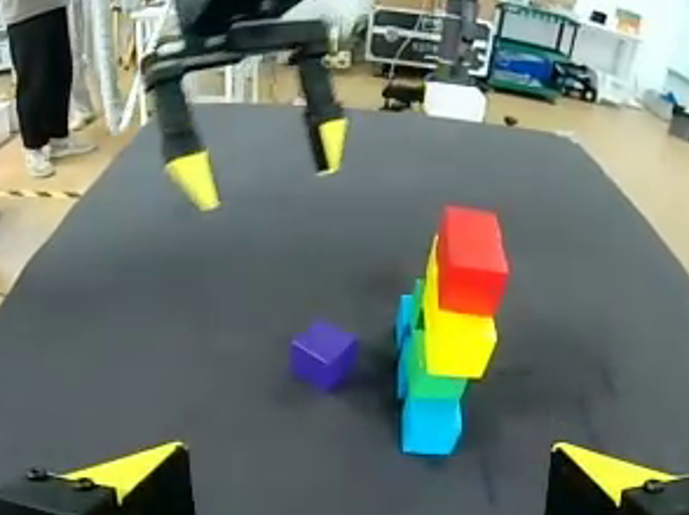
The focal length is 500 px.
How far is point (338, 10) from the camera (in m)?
3.801
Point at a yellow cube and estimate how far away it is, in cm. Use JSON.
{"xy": [458, 340], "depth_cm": 24.8}
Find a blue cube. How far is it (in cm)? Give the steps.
Position in the image: (432, 422)
Opposite edges: (401, 427), (460, 427)
Apparent size = 460 - 401 = 59 px
Actual size ≈ 3.4 cm
Depth = focal length * actual size / apparent size = 500 * 3.4 / 59 = 28.8 cm
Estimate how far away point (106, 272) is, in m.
0.379
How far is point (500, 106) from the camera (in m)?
3.570
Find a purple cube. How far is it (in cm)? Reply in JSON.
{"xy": [322, 354], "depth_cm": 30.1}
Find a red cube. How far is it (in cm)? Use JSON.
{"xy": [469, 258], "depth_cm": 24.3}
